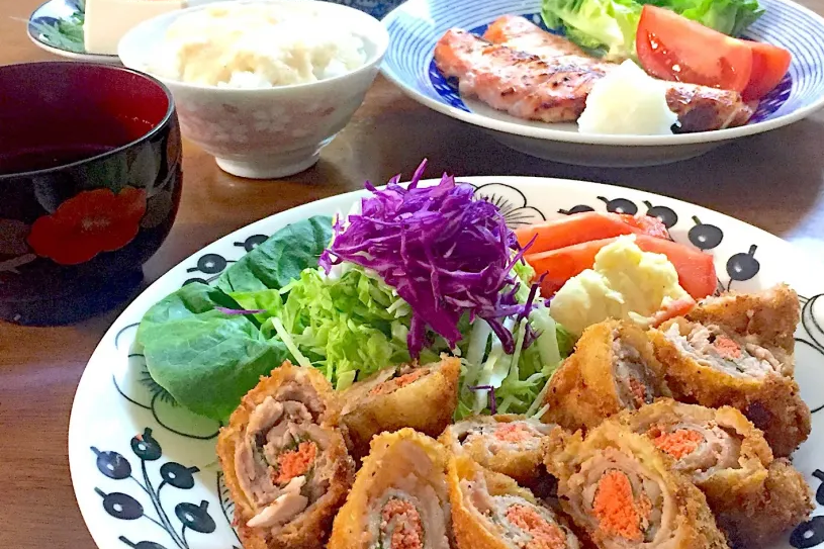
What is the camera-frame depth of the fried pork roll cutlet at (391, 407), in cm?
48.4
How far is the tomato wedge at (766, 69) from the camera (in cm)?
71.1
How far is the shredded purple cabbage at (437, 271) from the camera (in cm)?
56.9
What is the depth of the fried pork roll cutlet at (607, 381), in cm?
50.2
